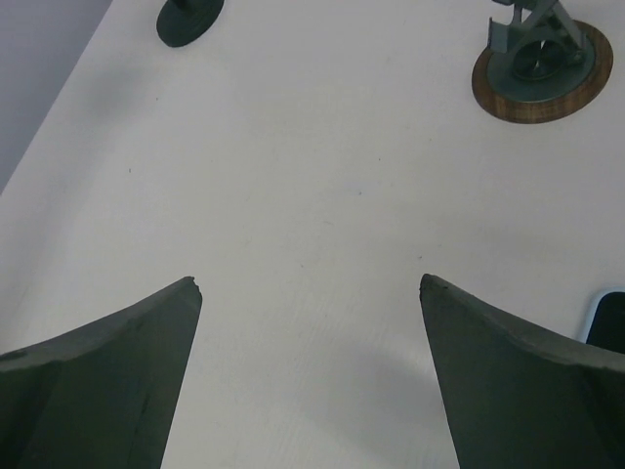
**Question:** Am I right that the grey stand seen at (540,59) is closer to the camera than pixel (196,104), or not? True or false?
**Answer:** True

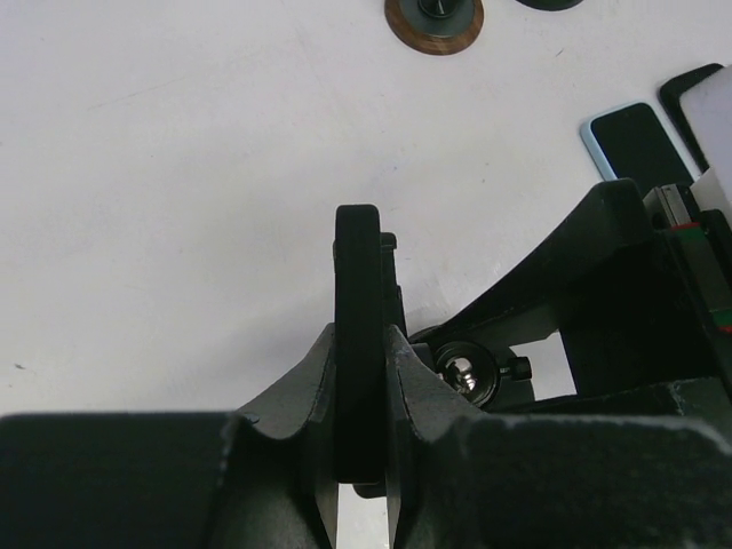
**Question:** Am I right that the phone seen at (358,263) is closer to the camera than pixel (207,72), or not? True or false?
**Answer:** True

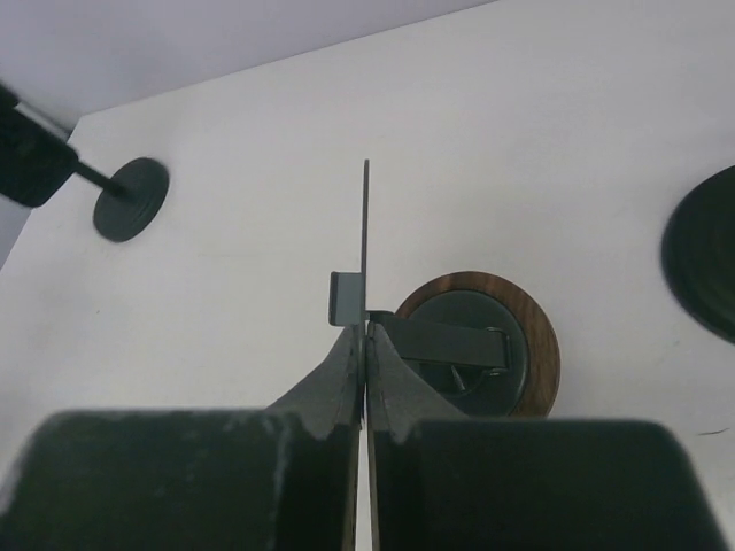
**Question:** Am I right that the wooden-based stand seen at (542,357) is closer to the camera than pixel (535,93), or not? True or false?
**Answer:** True

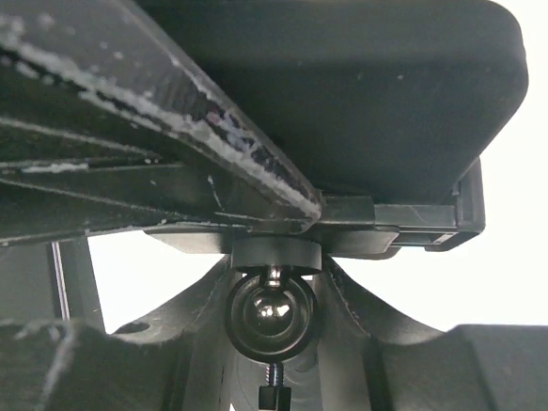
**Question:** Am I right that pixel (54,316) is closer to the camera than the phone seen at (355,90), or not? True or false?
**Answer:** False

